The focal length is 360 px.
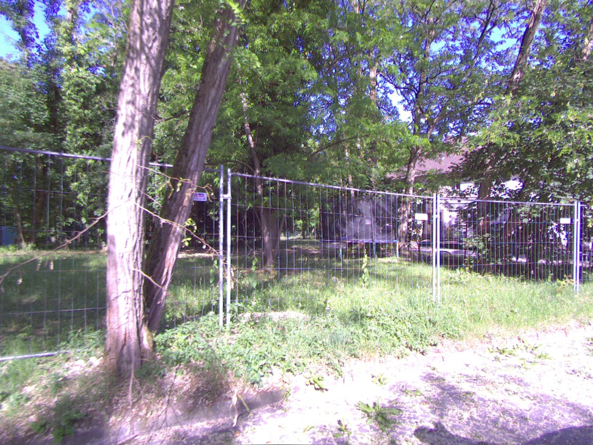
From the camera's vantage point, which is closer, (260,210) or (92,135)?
(260,210)

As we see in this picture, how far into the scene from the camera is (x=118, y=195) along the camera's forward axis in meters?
2.64

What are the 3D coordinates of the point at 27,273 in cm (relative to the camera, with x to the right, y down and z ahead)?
(-634, 116, 831)

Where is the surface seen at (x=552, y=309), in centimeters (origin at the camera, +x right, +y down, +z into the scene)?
(410, 135, 604)

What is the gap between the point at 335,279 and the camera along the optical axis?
29.5ft

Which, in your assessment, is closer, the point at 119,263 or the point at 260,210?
the point at 119,263

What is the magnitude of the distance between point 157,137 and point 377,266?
12.2m

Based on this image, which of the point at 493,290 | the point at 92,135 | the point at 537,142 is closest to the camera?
the point at 493,290

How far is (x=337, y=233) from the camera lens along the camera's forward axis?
1567cm

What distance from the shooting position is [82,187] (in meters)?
19.7

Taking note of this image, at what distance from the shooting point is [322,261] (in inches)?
518

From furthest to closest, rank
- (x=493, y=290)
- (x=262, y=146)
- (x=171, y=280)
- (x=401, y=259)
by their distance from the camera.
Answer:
(x=401, y=259), (x=262, y=146), (x=171, y=280), (x=493, y=290)

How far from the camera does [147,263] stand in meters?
3.30

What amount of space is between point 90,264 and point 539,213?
1267cm

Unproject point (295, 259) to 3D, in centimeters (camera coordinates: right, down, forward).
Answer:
(-6, 134, 1379)

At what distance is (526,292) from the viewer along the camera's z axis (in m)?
6.88

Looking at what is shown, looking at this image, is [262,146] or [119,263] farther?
[262,146]

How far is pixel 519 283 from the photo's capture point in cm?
774

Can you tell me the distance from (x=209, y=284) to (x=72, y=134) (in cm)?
1637

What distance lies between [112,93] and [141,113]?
0.72ft

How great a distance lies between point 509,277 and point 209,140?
8.08 m

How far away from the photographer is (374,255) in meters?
15.3

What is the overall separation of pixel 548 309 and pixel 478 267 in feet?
15.8
